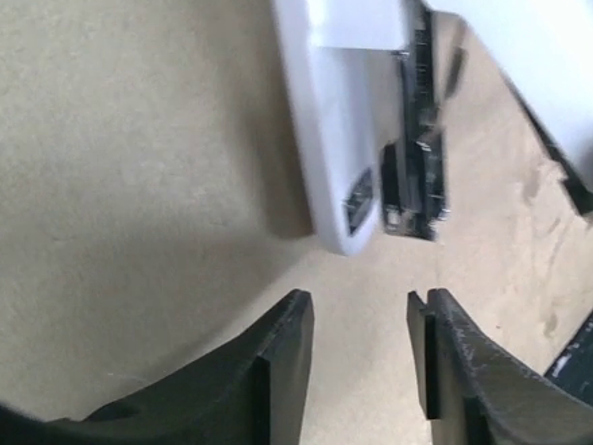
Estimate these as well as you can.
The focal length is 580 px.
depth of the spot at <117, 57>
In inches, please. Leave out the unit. 5
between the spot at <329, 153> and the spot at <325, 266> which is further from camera spot at <325, 266>
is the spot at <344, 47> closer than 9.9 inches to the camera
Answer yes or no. Yes
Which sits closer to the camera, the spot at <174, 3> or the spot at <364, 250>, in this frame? spot at <174, 3>
